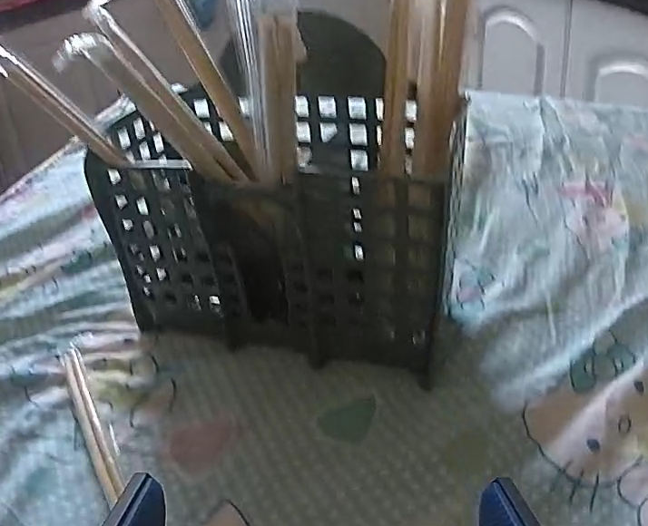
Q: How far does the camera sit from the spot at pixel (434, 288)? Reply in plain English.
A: The depth is 23.8 cm.
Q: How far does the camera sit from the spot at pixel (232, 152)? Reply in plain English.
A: The depth is 25.0 cm.
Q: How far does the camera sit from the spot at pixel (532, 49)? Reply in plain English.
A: The depth is 97.7 cm.
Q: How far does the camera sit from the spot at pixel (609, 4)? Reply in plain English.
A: The depth is 72.6 cm.
